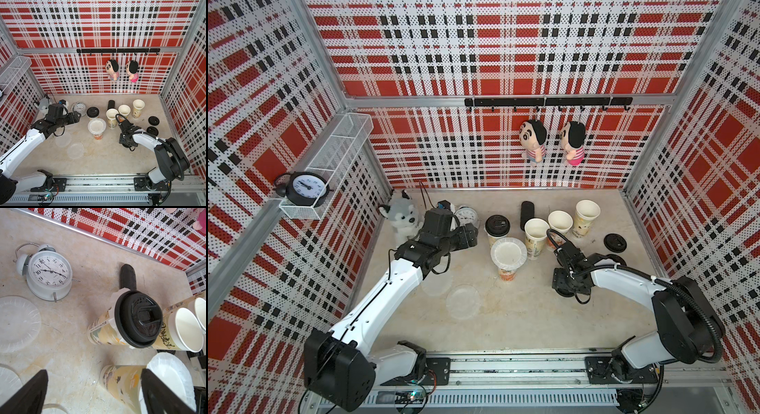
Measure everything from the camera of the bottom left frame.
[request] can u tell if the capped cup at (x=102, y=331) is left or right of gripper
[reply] For the capped cup at (x=102, y=331), it's right.
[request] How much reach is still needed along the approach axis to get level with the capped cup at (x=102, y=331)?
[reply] Approx. 128 millimeters.
